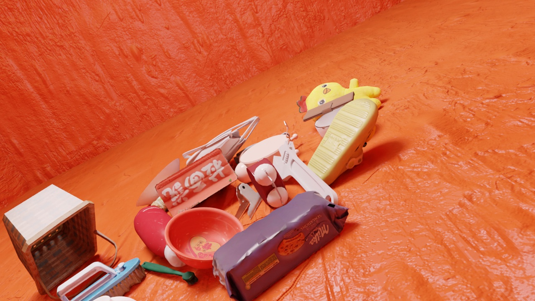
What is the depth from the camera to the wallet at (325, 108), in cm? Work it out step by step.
Opposite edges: (303, 118), (354, 96)
True size across the line of sight ≈ 12.8 cm
Apparent size = √((354 − 303)² + (118 − 96)²) = 56 px
Focal length ≈ 380 px
Depth = focal length × true size ÷ apparent size = 380 × 12.8 ÷ 56 = 86.9 cm
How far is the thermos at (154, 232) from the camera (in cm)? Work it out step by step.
Opposite edges: (154, 205), (172, 265)
True size across the line of sight ≈ 12.3 cm
Apparent size = √((172 − 154)² + (265 − 205)²) = 63 px
Depth = focal length × true size ÷ apparent size = 380 × 12.3 ÷ 63 = 74.2 cm
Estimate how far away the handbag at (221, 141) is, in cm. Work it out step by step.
Opposite edges: (184, 158), (259, 118)
True size across the line of sight ≈ 23.1 cm
Apparent size = √((259 − 184)² + (158 − 118)²) = 85 px
Depth = focal length × true size ÷ apparent size = 380 × 23.1 ÷ 85 = 103.3 cm
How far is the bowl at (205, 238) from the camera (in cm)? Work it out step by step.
Opposite edges: (227, 212), (183, 263)
True size across the line of sight ≈ 11.2 cm
Apparent size = √((227 − 183)² + (263 − 212)²) = 67 px
Depth = focal length × true size ÷ apparent size = 380 × 11.2 ÷ 67 = 63.5 cm
